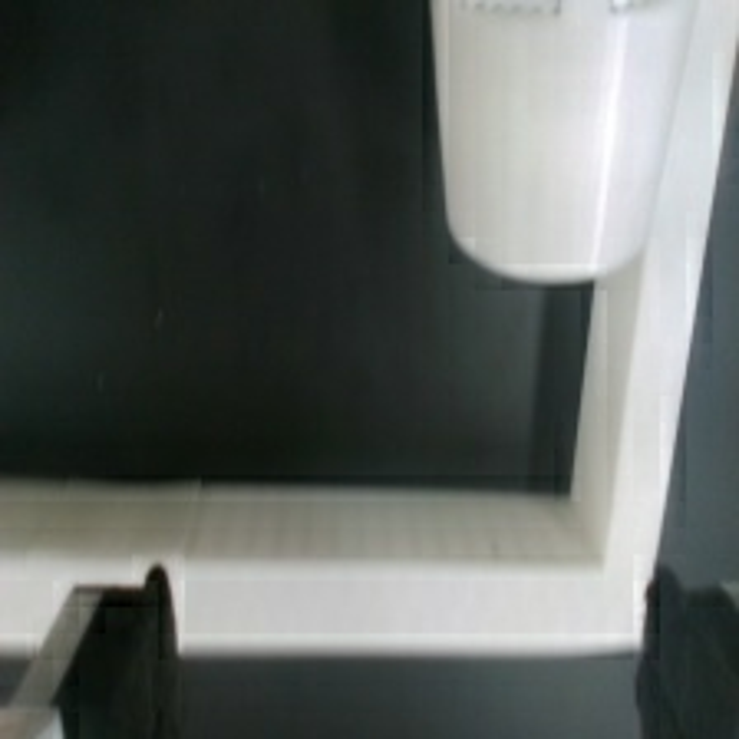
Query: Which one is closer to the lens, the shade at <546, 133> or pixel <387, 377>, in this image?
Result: The shade at <546, 133>.
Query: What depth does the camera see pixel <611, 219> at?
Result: 132 millimetres.
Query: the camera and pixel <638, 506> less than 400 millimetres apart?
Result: Yes.
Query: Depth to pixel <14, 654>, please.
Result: 216 millimetres.
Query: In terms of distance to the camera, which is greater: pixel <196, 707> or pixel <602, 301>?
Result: Pixel <196, 707>.
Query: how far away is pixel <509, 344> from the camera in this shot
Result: 202 millimetres.
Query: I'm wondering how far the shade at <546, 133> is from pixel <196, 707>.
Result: 192 millimetres.
